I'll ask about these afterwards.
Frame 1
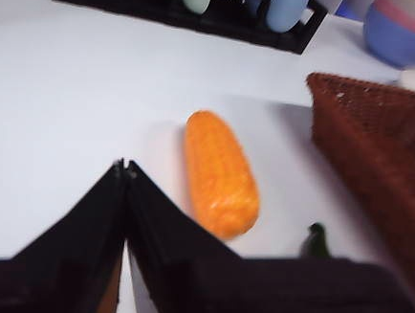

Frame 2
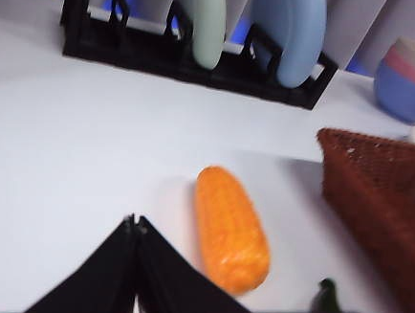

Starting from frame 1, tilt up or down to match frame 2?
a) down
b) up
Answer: b)
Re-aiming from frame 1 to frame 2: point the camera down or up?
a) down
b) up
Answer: b)
